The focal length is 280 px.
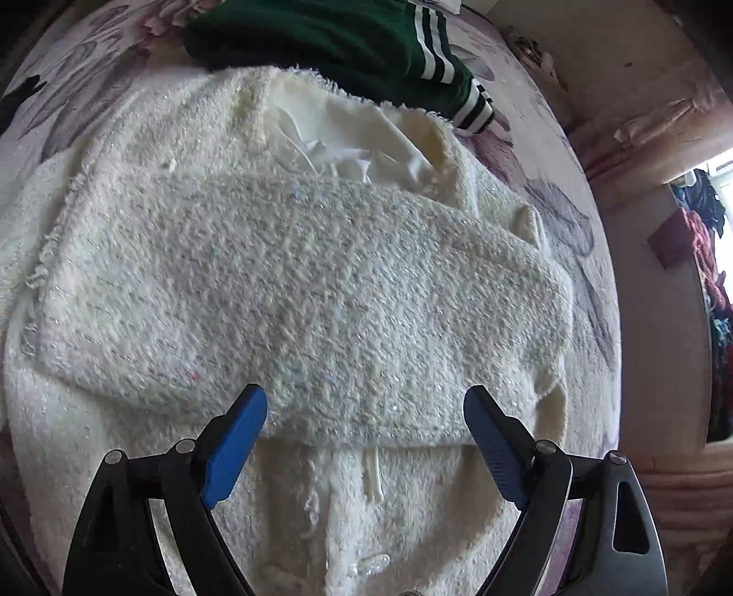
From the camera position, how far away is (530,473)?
0.059 metres
